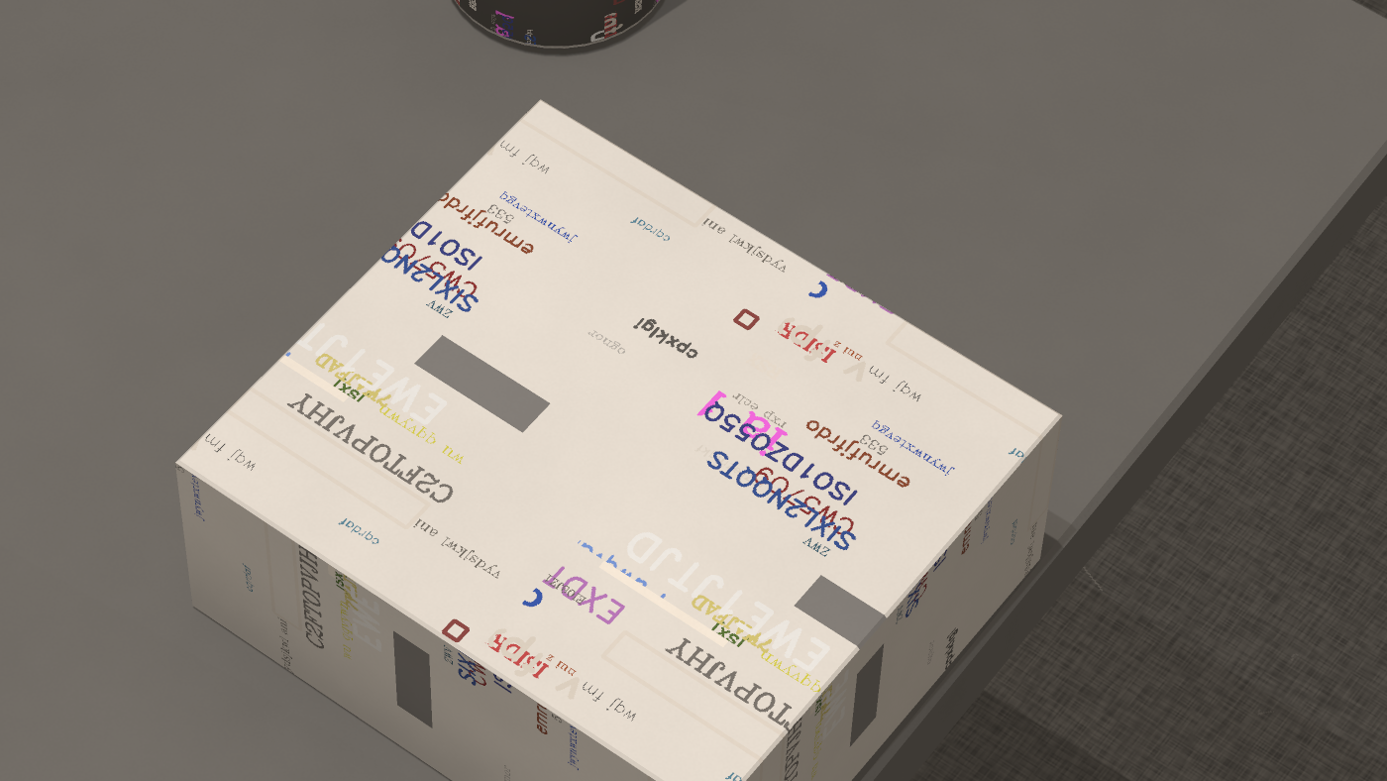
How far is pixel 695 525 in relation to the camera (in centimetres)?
110.2

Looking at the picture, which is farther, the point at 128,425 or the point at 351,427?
the point at 128,425

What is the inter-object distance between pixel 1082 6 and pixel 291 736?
0.33 m

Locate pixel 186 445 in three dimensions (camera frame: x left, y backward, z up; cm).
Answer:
(13.4, -119.3, -1.5)

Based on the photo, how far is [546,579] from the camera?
42.98 inches

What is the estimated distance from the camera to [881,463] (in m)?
1.11

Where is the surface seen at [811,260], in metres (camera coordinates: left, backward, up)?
(-0.032, -1.234, 0.036)

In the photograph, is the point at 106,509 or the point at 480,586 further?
the point at 106,509

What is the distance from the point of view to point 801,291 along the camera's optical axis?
3.753 ft

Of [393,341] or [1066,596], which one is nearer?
[393,341]

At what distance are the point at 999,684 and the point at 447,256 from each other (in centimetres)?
96.1

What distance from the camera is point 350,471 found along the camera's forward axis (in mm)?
1109

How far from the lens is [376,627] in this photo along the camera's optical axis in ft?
3.61

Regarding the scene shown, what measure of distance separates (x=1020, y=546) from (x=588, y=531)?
0.12 meters

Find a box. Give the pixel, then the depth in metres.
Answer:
[614,489], 1.107 metres

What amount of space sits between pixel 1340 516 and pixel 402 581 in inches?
43.55

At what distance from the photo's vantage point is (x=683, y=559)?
109.6cm

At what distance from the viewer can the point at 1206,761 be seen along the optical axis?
2050mm
